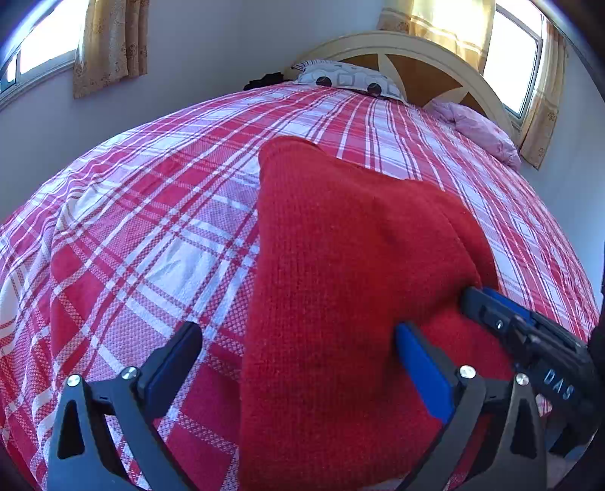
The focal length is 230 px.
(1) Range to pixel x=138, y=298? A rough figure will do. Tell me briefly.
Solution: The range from the camera to pixel x=138, y=298 is 0.12 meters.
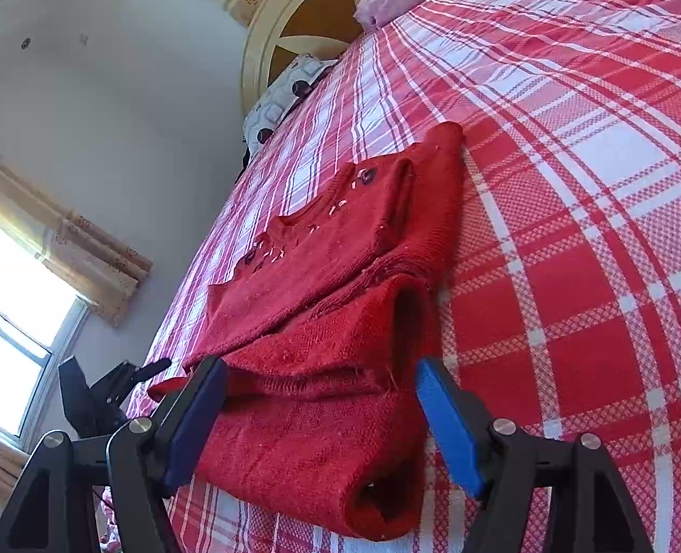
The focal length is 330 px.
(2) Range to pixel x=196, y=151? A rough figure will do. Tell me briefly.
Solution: The range from the camera to pixel x=196, y=151 is 1.91 meters.
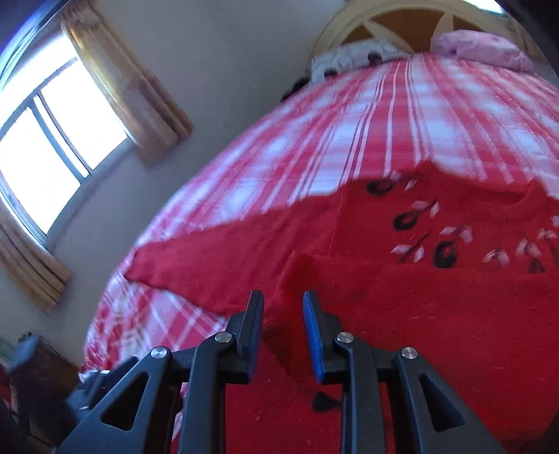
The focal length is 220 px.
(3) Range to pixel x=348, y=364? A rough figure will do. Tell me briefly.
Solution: The range from the camera to pixel x=348, y=364 is 0.06 meters.
